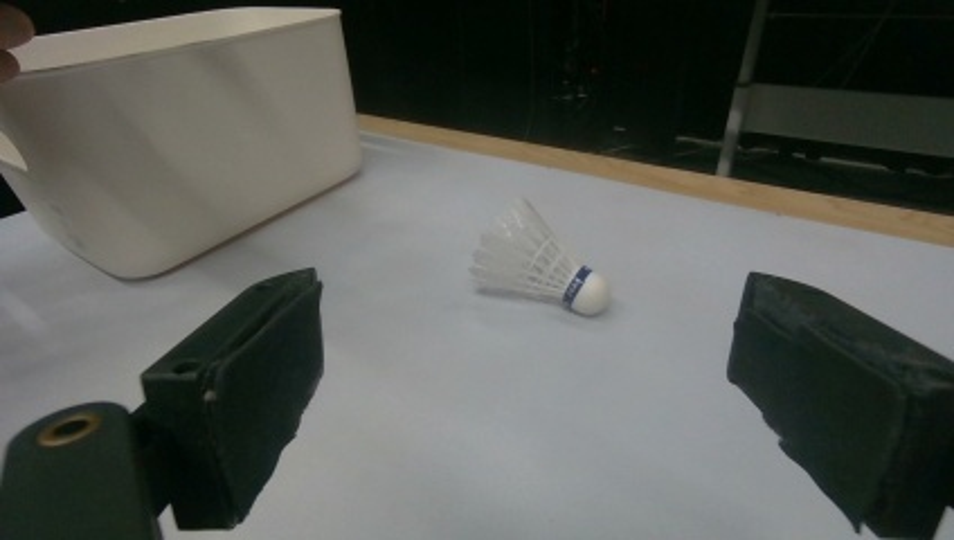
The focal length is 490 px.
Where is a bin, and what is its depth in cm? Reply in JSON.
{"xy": [169, 124], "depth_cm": 32.1}
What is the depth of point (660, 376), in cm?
25.2
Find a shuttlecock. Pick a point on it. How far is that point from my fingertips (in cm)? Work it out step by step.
Where the fingertips would meet: at (515, 298), depth ≈ 11.2 cm
Shuttlecock: at (538, 266), depth ≈ 29.1 cm
Ahead = object depth - fingertip depth = 29.1 - 11.2 = 17.9 cm
Right of the fingertips ≈ 2.8 cm
Down from the fingertips ≈ -0.8 cm
Total distance = √(ahead² + right² + down²) = √(17.9² + 2.8² + (-0.8)²) = 18.1 cm
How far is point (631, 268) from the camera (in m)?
0.333
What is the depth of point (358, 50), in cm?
159.2
